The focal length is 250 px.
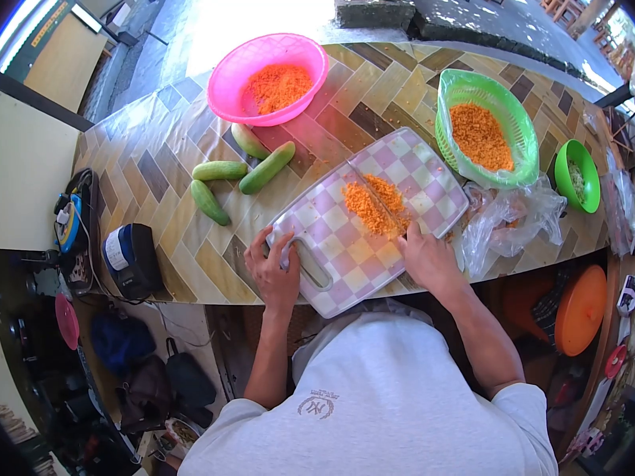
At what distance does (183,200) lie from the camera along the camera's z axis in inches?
18.87

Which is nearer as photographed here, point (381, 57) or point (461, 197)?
point (461, 197)

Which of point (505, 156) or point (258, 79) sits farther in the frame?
point (258, 79)

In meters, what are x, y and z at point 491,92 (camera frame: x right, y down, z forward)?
(0.350, -0.293, 0.333)

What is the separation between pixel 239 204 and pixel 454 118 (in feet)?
1.559

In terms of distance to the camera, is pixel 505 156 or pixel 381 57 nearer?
pixel 505 156

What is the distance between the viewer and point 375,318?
446 mm

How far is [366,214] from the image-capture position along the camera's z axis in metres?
0.424

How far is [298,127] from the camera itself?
46.3 centimetres

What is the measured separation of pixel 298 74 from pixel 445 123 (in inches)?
13.34

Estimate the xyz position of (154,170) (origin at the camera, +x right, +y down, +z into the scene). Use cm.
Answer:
(-41.0, -16.4, 49.5)

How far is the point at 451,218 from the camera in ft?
1.326

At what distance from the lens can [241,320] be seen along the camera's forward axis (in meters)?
0.836

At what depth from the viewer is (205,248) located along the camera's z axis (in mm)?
468

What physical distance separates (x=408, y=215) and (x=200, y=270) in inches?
16.62

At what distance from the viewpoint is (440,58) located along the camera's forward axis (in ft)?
1.434

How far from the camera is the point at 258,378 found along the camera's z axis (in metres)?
0.392

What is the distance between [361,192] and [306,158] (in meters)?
0.127

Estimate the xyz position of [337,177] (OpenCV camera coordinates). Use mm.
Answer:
(36, -111, 440)

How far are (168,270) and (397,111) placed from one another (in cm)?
60.7

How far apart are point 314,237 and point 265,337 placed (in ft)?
0.652
